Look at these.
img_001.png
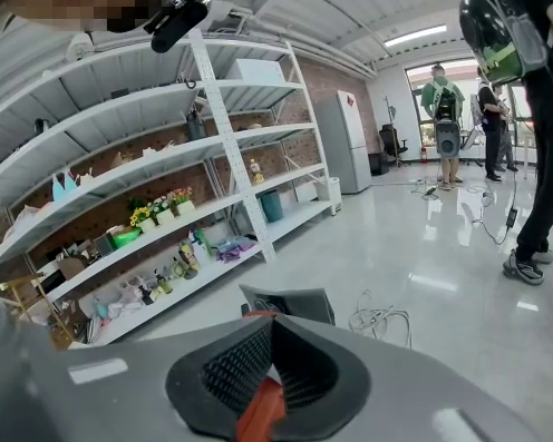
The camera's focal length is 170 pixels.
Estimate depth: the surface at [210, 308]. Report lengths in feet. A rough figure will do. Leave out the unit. 3
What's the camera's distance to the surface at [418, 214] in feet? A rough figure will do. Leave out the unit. 4
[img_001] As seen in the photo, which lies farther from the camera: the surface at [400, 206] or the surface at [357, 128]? surface at [357, 128]
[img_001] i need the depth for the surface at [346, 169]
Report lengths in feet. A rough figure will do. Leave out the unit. 7
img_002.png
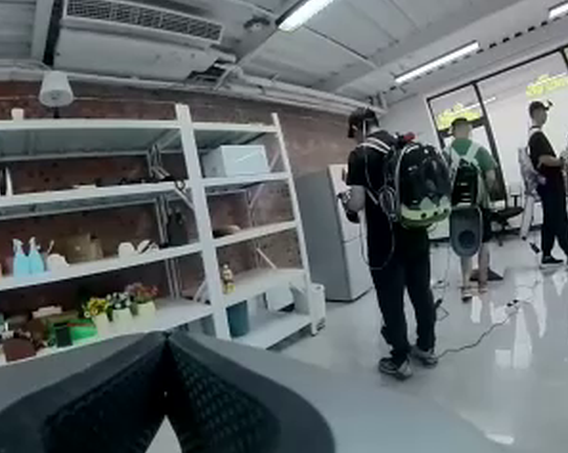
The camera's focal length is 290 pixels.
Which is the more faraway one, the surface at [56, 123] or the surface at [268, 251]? surface at [268, 251]
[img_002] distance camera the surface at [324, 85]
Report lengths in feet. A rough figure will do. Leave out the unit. 13
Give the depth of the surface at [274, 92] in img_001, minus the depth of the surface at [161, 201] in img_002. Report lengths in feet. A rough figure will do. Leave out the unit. -2
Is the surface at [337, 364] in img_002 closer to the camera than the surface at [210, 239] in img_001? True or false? False.
